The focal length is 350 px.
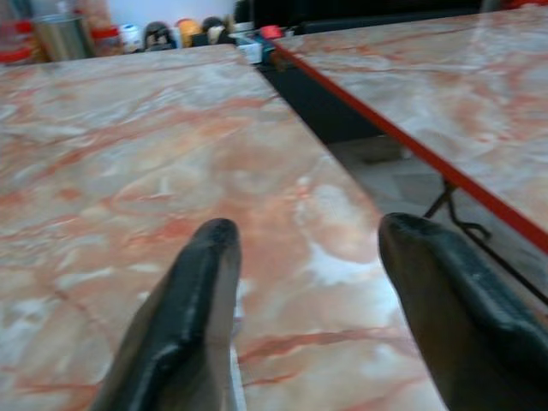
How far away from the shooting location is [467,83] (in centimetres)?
51.5

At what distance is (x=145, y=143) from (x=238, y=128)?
0.114m

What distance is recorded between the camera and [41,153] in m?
0.403

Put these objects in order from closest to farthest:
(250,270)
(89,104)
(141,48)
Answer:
(250,270) < (89,104) < (141,48)

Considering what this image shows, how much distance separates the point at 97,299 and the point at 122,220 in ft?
0.273

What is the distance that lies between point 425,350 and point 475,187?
0.954 feet

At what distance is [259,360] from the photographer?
19.1 cm

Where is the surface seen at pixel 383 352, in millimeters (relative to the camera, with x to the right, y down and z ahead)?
(62, 85, 193)

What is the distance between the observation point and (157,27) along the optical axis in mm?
1339

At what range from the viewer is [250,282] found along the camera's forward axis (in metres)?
0.236

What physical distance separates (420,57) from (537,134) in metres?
0.319

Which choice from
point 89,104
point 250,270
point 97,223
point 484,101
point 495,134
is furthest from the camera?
point 89,104

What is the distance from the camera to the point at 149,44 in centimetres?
132.5

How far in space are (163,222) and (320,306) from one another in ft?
0.503

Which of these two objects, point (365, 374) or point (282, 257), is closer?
point (365, 374)

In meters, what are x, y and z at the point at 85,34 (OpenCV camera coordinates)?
(-0.598, -0.529, 1.085)

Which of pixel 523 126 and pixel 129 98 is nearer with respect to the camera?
pixel 523 126

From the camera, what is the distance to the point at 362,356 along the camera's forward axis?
0.191 metres

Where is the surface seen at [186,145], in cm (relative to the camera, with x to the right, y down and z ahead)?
(-10.2, -6.6, 40.2)

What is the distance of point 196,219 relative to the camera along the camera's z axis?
0.293m

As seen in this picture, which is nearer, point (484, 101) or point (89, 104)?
point (484, 101)

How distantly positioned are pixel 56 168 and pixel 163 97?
8.47 inches

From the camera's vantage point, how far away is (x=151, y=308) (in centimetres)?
6.2
